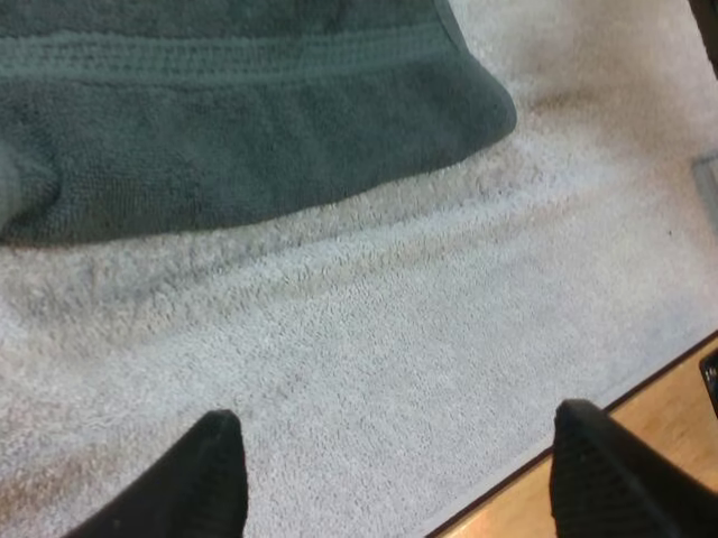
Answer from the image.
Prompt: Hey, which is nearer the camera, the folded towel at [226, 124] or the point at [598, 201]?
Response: The folded towel at [226, 124].

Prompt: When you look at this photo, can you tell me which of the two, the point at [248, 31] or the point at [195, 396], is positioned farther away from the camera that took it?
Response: The point at [248, 31].

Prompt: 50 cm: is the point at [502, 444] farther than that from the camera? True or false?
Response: False.

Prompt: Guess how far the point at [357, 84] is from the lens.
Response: 36.2 cm.

